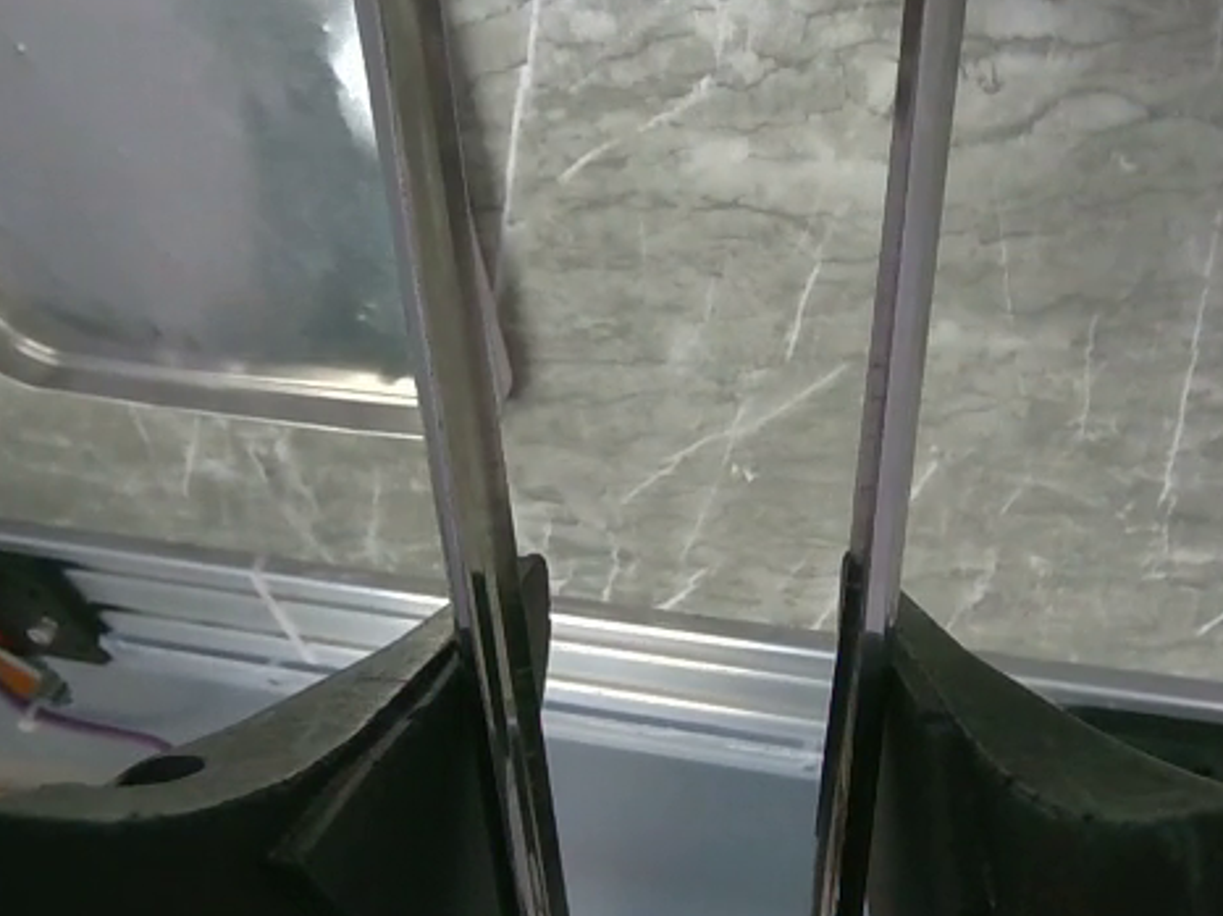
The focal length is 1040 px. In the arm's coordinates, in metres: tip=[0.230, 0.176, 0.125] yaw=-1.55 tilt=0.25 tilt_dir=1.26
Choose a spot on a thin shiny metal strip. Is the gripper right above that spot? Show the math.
Thin shiny metal strip: at (534, 875)
Where the gripper would land: (687, 584)
Gap right in the picture ≈ -0.005 m
Gap up in the picture ≈ 0.004 m
Picture right, in the arm's axes = (cos(yaw), sin(yaw)) = (cos(-1.55), sin(-1.55)) = (0.021, -1.000)
Picture up, in the arm's axes = (-sin(yaw), cos(yaw)) = (1.000, 0.021)
Move = gap right · picture right + gap up · picture up = -0.005 · (0.021, -1.000) + 0.004 · (1.000, 0.021) = (0.004, 0.005) m
New position = tip + move = (0.230, 0.176) + (0.004, 0.005) = (0.234, 0.181) m
Distance to move = √(0.004² + 0.005²) = 0.006 m
Lined up (within 0.02 m)? 0.006 < 0.02, so yes
